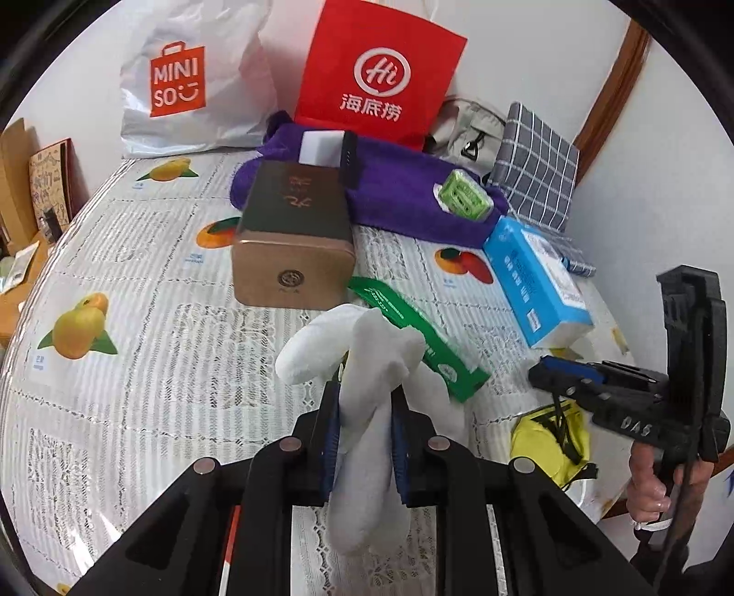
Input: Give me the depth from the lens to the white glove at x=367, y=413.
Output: about 10.4 cm
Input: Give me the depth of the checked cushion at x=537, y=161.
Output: about 38.9 cm
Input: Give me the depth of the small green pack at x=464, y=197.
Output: about 34.4 cm
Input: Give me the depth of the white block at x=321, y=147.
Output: about 30.1 cm
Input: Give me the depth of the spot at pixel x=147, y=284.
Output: about 17.9 cm
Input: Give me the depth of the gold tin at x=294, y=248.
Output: about 16.3 cm
